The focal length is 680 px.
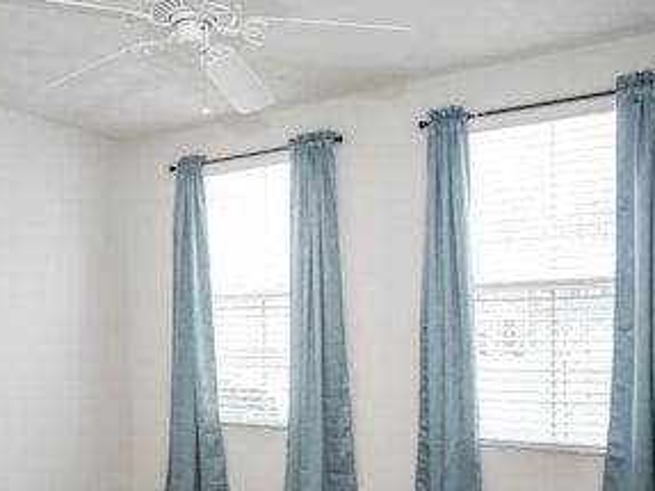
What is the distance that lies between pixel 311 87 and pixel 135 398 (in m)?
2.40

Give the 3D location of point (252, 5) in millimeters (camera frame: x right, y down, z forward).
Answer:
(-321, -952, 2790)

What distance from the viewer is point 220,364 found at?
170 inches

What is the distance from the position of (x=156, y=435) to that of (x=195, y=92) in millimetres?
2294

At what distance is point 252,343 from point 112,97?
1.70 metres

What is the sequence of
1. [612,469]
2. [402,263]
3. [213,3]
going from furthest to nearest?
[402,263]
[612,469]
[213,3]

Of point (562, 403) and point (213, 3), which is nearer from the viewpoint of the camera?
point (213, 3)

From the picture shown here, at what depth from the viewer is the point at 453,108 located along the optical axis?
3.66 metres

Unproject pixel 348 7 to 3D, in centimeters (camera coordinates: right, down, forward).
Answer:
(6, -96, 291)

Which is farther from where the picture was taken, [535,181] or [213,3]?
[535,181]

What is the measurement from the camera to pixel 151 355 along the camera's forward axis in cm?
453

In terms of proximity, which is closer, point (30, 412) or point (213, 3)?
point (213, 3)

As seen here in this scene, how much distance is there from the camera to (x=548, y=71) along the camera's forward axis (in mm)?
3578

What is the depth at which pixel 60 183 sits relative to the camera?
4185 millimetres

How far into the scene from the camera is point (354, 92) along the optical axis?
3.98 meters

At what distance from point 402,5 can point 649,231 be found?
144 cm

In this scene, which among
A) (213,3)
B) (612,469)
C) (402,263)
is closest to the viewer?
(213,3)

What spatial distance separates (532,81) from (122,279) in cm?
284

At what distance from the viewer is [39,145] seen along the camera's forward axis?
405 cm

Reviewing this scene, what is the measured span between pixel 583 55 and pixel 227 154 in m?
2.04

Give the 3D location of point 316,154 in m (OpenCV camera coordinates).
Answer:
(-0.09, -0.51, 3.96)

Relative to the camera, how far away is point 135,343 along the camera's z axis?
459cm

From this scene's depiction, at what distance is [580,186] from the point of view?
348cm
